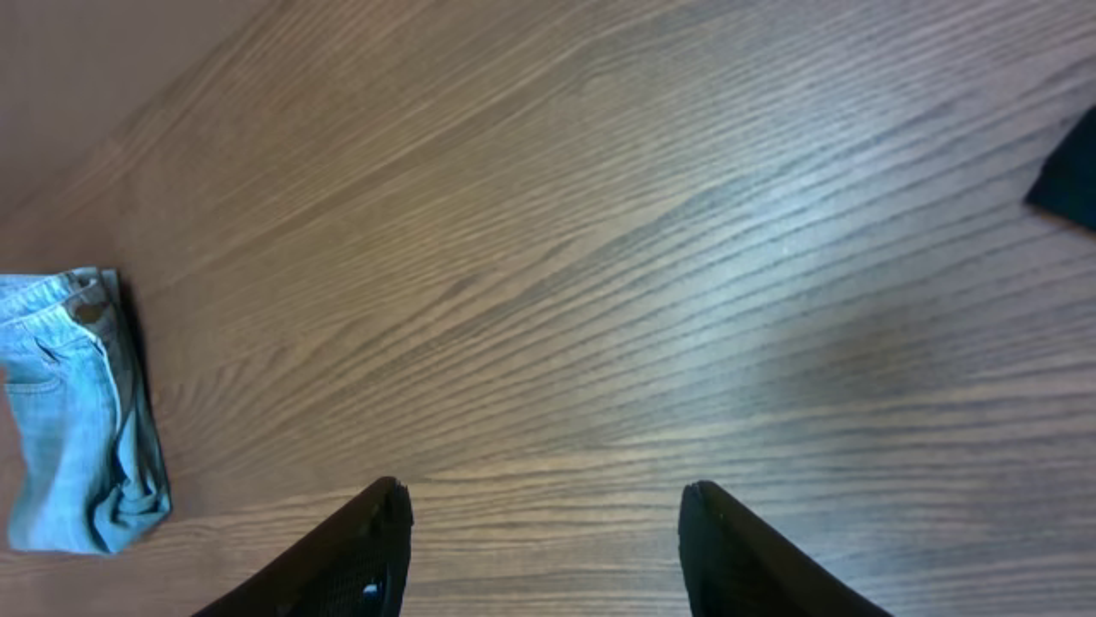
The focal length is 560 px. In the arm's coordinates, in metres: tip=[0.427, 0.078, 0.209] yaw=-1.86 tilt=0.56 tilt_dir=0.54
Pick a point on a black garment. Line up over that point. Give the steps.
Black garment: at (1064, 191)
Going straight down, the gripper lands at: (720, 349)
Error right in the image: about 0.134 m
Error up in the image: about 0.073 m
Image right, in the arm's axes = (cos(yaw), sin(yaw)) = (cos(-1.86), sin(-1.86)) = (-0.285, -0.958)
Image up, in the arm's axes = (-sin(yaw), cos(yaw)) = (0.958, -0.285)
Move = error right * image right + error up * image up = 0.134 * (-0.285, -0.958) + 0.073 * (0.958, -0.285) = (0.032, -0.149) m
Target = tip + move = (0.427, 0.078) + (0.032, -0.149) = (0.459, -0.071) m
Distance to move = sqrt(0.032^2 + (-0.149)^2) = 0.152 m
Lined up before moving (within 0.02 m)? 0.152 >= 0.02, so no
